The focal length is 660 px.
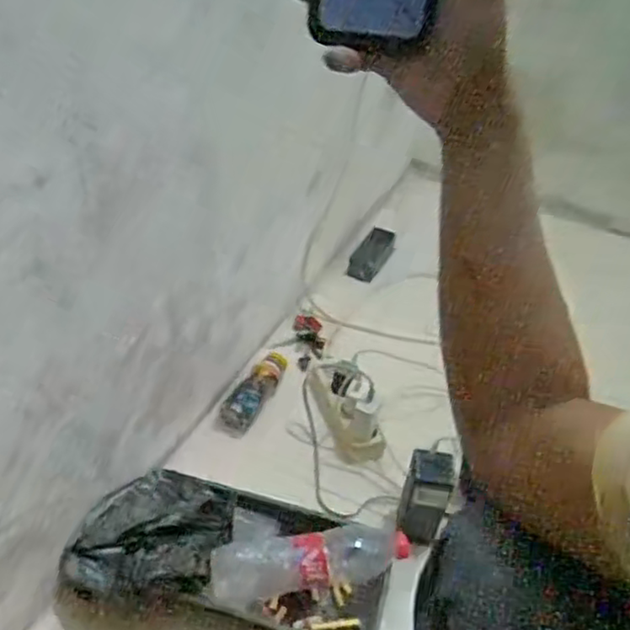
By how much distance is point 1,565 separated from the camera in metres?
0.668

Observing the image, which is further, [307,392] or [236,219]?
[236,219]

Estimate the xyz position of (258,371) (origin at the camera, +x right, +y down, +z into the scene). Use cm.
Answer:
(-8.8, 9.0, 104.0)

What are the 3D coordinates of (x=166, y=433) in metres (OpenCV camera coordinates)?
(-0.197, 0.157, 0.875)

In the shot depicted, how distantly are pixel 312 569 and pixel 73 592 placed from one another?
10.51 inches

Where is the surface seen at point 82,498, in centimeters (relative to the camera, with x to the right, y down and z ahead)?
(-26.8, 21.2, 76.3)

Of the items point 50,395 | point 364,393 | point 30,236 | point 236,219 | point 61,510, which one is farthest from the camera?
point 236,219

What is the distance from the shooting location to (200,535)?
2.543 feet

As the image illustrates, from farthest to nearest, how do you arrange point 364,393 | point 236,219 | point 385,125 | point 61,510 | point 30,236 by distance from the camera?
1. point 236,219
2. point 385,125
3. point 364,393
4. point 61,510
5. point 30,236

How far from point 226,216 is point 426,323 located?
46.3cm

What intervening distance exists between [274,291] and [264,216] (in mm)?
217

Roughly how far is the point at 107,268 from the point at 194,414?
0.994 ft

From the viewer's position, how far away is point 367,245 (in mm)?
1394

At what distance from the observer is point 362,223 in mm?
1407

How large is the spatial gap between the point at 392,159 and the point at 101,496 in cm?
81.6

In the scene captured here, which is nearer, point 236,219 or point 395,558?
point 395,558

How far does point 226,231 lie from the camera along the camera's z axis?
129.2 cm

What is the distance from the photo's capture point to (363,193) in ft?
4.406

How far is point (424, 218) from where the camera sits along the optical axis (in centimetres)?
139.7

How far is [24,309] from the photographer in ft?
1.891

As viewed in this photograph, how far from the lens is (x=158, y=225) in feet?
4.034

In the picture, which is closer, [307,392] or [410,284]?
[307,392]

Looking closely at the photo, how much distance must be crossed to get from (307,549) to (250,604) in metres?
0.087
